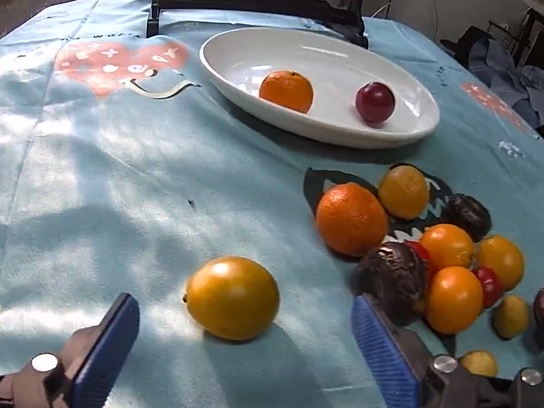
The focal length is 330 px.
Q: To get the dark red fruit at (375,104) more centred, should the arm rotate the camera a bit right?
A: yes
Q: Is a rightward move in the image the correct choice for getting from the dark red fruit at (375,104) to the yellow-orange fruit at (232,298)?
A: no
